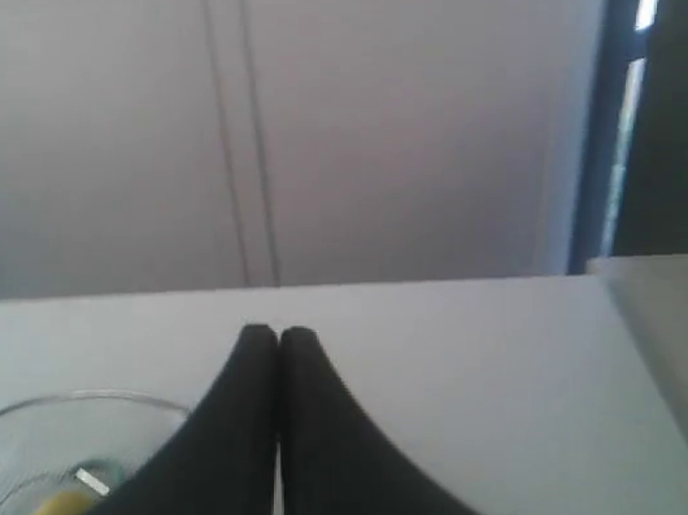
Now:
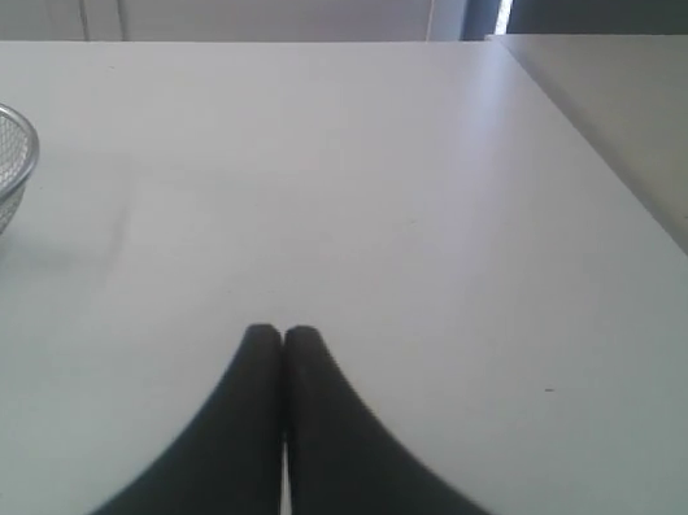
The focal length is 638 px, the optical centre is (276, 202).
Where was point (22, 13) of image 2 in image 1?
[202, 233]
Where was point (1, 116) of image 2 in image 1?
hidden
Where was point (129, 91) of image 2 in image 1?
hidden
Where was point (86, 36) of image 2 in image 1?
[252, 245]
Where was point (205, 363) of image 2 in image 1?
out of view
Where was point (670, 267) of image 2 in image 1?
out of view
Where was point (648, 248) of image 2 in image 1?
out of view
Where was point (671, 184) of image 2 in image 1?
out of view
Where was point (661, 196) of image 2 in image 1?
out of view
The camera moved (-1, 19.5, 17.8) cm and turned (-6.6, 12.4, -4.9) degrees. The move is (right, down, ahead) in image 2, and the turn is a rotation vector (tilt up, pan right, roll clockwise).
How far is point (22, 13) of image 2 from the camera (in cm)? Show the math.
Same point in image 1: (202, 233)
Lens distortion: small
Corrected for the turn = (202, 233) rotated by (6.6, -12.4, 4.9) degrees = (57, 146)
Shift in y = 146 - 13 = 133 px
Pixels from centre = 146 - 202 = -56 px
Depth = (focal length · move down - pixels from centre · move ahead) / shift = (638 · 19.5 - (-56) · 17.8) / 133 = (12441 - (-996.8)) / 133 = 13437.8 / 133 = 101.0 cm
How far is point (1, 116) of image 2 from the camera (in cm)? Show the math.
Same point in image 1: hidden, so can't triangulate
Depth ≈ 43.0 cm
